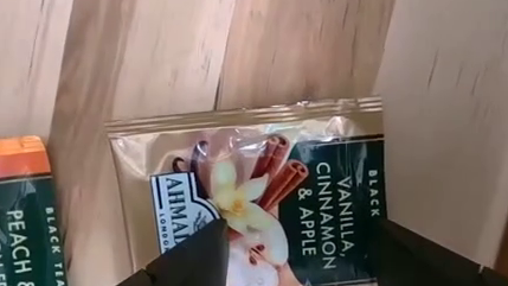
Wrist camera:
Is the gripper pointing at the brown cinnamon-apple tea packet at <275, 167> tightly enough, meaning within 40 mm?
yes
